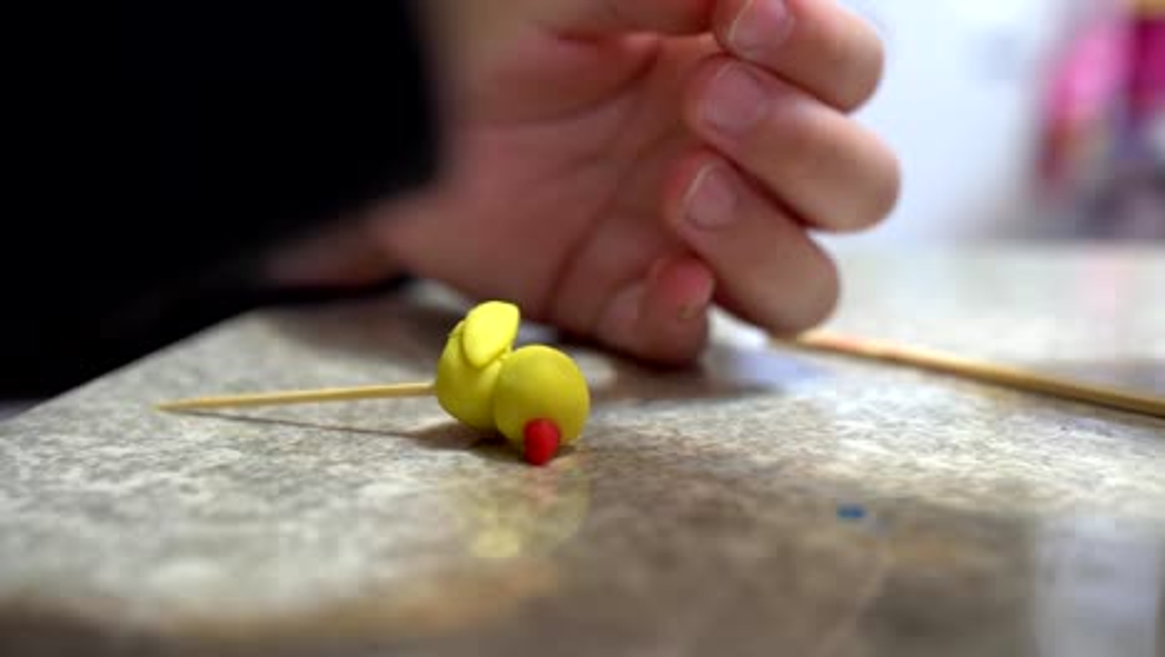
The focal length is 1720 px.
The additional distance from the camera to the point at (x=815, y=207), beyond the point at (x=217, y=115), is 9.8 cm.
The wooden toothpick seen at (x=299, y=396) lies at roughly 24.9 cm from the camera.
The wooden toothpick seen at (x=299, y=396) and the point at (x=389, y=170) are 6.9 cm apart.
